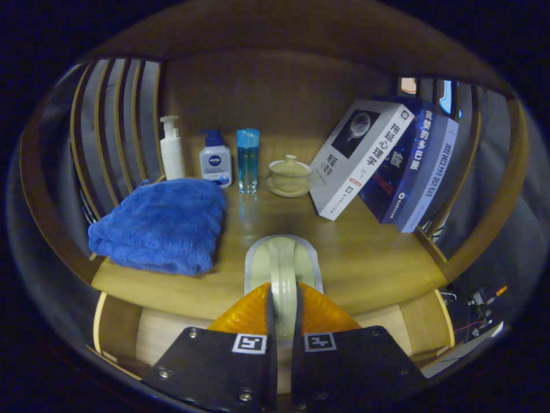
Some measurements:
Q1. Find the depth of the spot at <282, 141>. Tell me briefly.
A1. 15.3 inches or so.

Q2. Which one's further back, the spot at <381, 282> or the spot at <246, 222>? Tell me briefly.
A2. The farther one is the spot at <246, 222>.

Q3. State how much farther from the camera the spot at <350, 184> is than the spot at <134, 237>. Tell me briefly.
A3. That's about 3.9 inches.

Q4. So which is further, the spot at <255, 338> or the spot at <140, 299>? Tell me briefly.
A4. Looks like the spot at <140, 299>.

